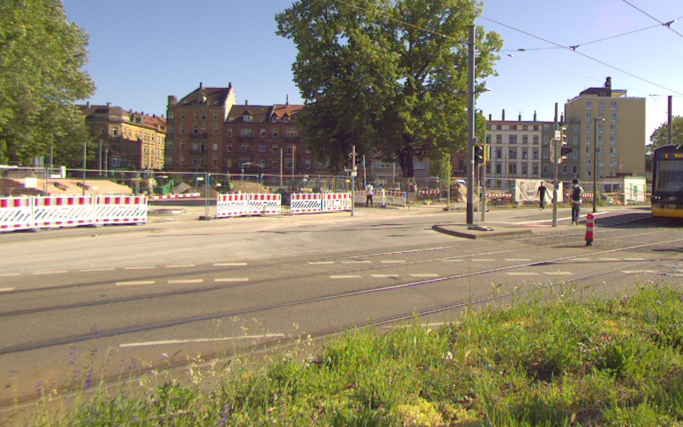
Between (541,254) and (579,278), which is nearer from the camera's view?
(579,278)

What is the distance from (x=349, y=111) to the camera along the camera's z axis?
49.7m

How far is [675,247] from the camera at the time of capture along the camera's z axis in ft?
43.5

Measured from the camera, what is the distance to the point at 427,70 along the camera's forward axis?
2268 inches

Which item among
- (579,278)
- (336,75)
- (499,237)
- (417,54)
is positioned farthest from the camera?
(417,54)

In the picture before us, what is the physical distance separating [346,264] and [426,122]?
40.9 metres

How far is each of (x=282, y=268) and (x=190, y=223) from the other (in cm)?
1315

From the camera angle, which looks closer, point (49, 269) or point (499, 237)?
point (49, 269)

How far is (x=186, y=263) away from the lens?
10329 millimetres

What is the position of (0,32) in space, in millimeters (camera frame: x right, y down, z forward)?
(-15018, -7754, 26251)

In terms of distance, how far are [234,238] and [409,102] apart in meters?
40.7

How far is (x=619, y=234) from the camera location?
1630 centimetres

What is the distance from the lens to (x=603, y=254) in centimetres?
1157

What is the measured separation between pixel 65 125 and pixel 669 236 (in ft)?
139

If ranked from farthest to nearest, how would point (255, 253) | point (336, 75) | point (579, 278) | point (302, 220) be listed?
1. point (336, 75)
2. point (302, 220)
3. point (255, 253)
4. point (579, 278)

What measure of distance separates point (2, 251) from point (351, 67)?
3937 cm

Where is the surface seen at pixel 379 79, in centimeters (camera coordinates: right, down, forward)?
(328, -1107, 4811)

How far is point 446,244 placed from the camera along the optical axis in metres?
13.7

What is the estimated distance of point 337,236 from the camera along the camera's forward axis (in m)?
15.5

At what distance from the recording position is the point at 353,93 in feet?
159

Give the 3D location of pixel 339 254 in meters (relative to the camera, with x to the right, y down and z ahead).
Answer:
(-0.02, 0.78, 11.50)

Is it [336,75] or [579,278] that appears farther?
[336,75]

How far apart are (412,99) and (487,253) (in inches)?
1929
